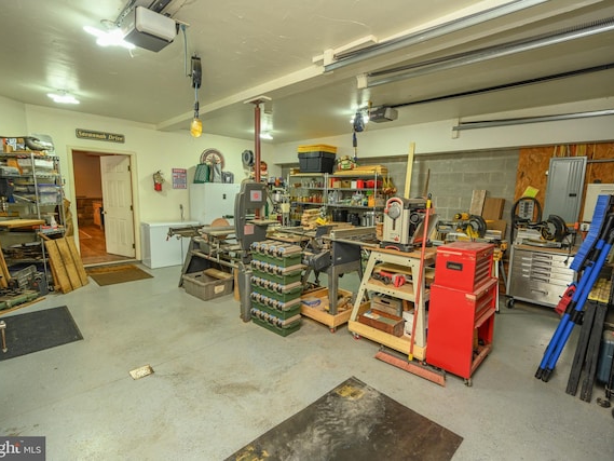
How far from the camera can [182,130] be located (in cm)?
659

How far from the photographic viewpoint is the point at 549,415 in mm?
2096

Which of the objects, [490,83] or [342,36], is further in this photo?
[490,83]

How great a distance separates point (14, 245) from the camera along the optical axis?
461cm

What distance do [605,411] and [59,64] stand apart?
577 centimetres

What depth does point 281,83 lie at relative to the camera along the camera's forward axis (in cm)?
340

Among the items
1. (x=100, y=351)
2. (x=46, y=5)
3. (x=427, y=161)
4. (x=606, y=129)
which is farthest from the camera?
(x=427, y=161)

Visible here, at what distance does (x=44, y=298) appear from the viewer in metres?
4.25

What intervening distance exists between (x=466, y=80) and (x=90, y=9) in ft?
11.5

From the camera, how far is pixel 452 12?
6.89 ft

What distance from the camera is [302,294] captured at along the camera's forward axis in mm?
3932

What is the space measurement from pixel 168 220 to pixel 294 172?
2.90 metres

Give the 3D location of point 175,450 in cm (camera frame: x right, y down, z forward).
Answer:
(-78, 132, 183)

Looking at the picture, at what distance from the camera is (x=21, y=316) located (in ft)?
11.9

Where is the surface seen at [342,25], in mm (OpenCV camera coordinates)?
(278, -1579, 2312)

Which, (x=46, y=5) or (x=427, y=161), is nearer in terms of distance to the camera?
(x=46, y=5)

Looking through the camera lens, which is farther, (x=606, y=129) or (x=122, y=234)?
(x=122, y=234)

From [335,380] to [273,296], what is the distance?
113cm

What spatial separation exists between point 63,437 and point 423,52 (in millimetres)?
3766

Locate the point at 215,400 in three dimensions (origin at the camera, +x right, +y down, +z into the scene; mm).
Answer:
(-678, 1261, 2268)

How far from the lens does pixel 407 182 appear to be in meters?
5.55

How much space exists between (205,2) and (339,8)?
36.2 inches

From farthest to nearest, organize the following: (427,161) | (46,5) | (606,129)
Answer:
(427,161) → (606,129) → (46,5)
